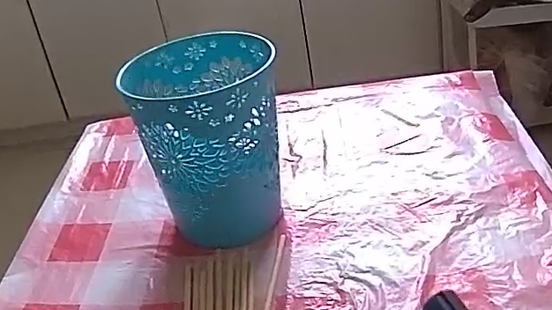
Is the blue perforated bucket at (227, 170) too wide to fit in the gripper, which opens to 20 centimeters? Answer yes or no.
no
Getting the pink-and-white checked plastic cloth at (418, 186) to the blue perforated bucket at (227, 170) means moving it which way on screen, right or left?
left
